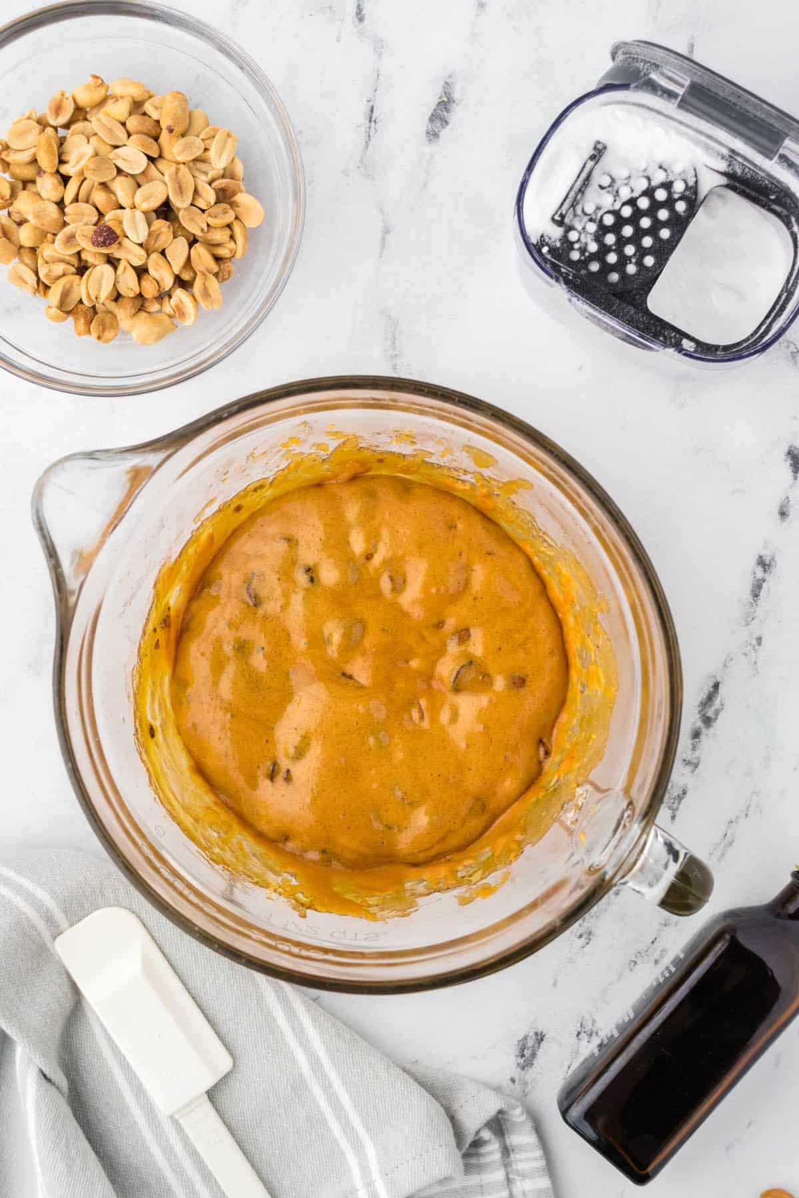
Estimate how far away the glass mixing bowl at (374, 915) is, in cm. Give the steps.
Edge pixels: (54, 683), (681, 683)
Actual size: about 21.8 cm
Size in the image = 681 - 54 = 627 px
Focal length: about 2260 px
Distance = focal length * actual size / size in the image = 2260 * 21.8 / 627 = 78.6 cm
